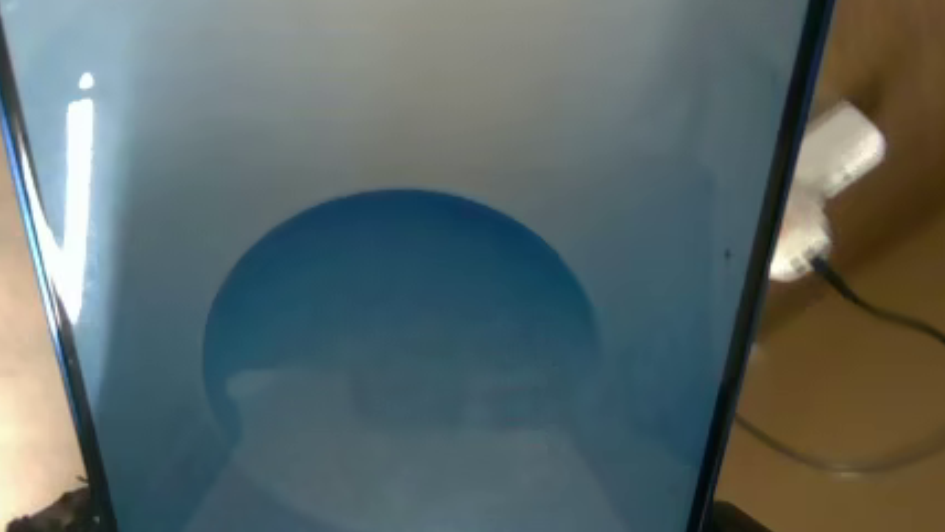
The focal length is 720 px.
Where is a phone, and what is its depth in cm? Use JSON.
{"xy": [405, 115], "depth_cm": 7.0}
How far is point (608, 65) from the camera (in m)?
0.067
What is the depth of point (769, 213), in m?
0.072
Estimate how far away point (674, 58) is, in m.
0.066
